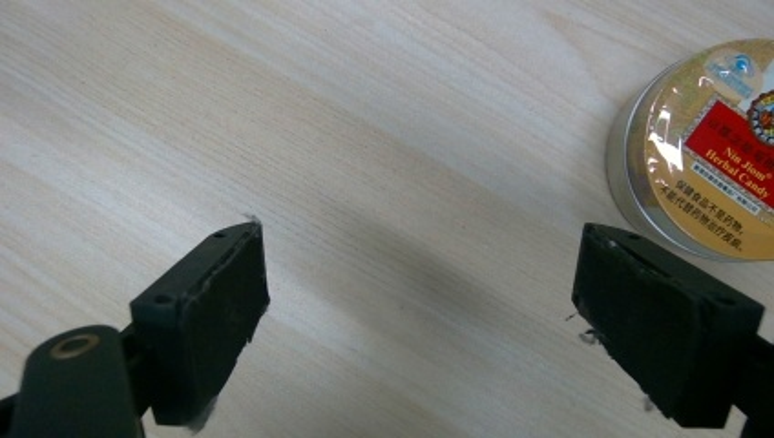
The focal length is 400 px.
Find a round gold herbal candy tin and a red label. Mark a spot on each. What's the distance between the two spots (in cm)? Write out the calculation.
Round gold herbal candy tin: at (692, 134), depth ≈ 12.3 cm
Red label: at (723, 141), depth ≈ 12.3 cm
Difference across the image ≈ 1.0 cm
Depth difference = 12.3 − 12.3 = 0.0 cm
Distance = √(difference across the image² + depth difference²) = √(1.0² + 0.0²) = 1.0 cm
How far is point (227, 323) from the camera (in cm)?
7.7
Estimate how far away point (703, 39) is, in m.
0.148
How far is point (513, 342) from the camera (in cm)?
14.5
